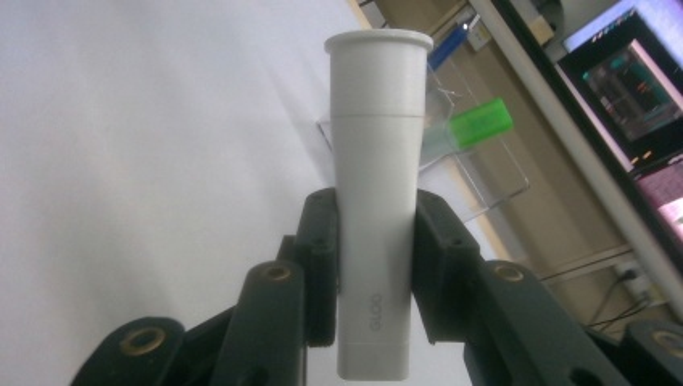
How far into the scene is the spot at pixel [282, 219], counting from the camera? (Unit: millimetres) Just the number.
214

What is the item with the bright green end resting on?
It is on a clear plastic tray or holder.

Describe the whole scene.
A dark gripper holds a white tube-shaped object with a lid over a white surface. Behind it, a clear plastic holder or tray has an item with a bright green end lying on it, and there is something blue nearby. At the upper right, part of a lit screen can be seen, with some cables lower down.

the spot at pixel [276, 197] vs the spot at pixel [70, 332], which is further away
spot at pixel [276, 197]

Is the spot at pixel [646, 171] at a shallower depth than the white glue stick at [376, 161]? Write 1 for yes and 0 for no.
0

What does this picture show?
It shows a white tube held between two dark gripper fingers above a white surface, with a green-ended item and a lit screen in the background.

